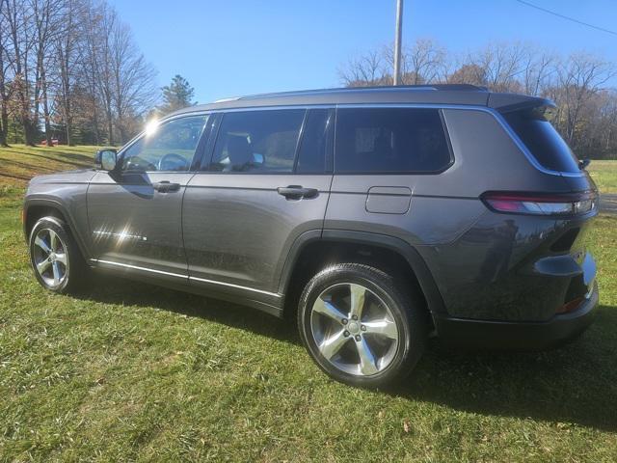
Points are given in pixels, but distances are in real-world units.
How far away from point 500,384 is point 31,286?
14.2 feet

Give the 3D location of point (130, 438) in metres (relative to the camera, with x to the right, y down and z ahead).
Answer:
(-0.92, 1.07, 2.34)

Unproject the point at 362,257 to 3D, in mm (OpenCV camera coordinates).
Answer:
(343, 161, 2857)

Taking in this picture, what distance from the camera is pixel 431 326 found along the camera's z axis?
2721 mm

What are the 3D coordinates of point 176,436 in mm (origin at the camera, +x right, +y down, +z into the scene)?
(-686, 1068, 2367)

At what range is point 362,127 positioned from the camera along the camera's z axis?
9.44 feet

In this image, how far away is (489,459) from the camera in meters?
2.22

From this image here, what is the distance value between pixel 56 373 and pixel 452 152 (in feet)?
9.27

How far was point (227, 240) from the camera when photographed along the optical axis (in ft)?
10.7

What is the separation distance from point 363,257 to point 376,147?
686mm

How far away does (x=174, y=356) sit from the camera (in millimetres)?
3215

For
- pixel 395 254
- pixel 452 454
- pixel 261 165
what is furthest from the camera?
pixel 261 165

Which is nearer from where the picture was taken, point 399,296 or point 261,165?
point 399,296

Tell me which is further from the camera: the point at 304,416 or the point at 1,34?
the point at 1,34

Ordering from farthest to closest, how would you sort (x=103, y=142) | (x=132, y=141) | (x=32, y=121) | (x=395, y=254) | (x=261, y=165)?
(x=103, y=142) > (x=32, y=121) > (x=132, y=141) > (x=261, y=165) > (x=395, y=254)

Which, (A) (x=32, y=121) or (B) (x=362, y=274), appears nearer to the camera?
(B) (x=362, y=274)

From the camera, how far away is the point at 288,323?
12.5 feet

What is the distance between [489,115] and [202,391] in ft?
7.58

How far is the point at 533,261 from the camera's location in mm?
2314

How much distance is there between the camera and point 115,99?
48.2 m

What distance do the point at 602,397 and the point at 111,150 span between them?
4.00 metres

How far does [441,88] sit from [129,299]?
3.31 m

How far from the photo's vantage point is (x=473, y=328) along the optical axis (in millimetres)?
2498
